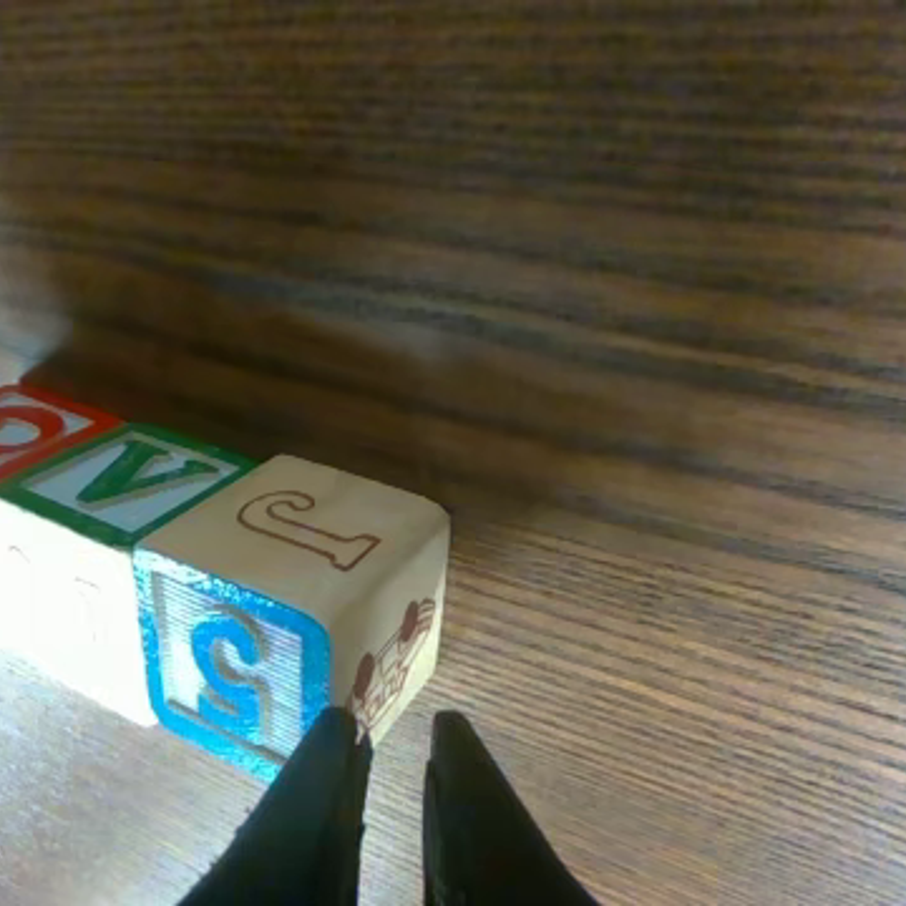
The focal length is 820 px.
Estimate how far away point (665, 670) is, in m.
0.105
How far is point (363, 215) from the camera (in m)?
0.103
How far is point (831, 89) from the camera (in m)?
0.074
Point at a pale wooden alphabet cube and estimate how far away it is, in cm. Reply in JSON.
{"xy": [290, 575], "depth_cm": 9.6}
